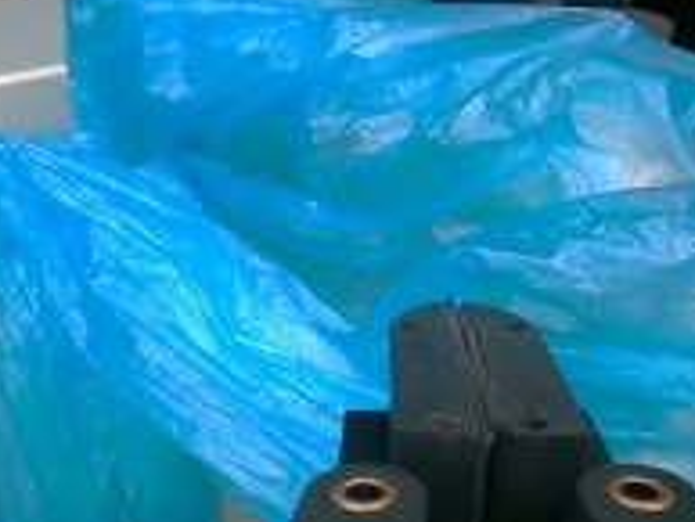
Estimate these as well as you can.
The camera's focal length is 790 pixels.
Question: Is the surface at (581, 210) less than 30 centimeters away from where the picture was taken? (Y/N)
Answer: Y

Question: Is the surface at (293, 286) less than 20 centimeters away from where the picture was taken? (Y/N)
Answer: Y

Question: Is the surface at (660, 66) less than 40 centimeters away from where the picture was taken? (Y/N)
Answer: Y

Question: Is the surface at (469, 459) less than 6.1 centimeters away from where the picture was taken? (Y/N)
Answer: N

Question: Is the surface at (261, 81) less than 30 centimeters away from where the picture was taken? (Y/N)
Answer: Y

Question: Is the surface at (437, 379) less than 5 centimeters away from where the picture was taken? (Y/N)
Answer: N

